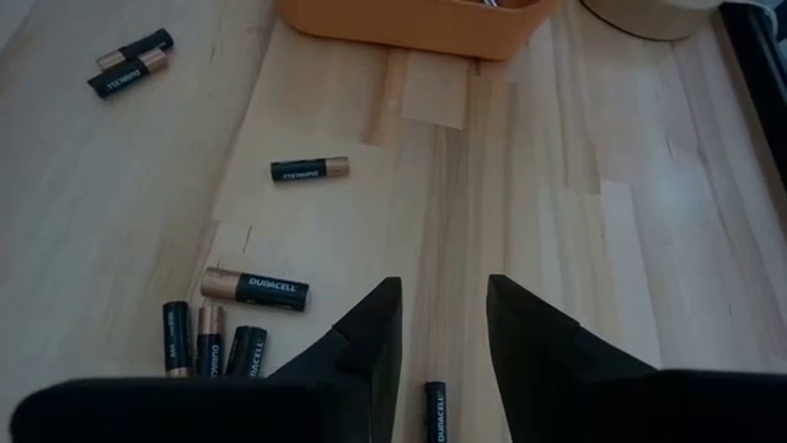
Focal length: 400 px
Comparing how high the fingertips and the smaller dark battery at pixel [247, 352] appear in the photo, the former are higher.
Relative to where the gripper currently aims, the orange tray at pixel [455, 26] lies 2.7 cm right and 8.5 cm up.
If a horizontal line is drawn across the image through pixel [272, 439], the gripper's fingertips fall above it.
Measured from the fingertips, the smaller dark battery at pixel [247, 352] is 10.7 cm away.
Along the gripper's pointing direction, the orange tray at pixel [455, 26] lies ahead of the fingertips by 18.7 cm.
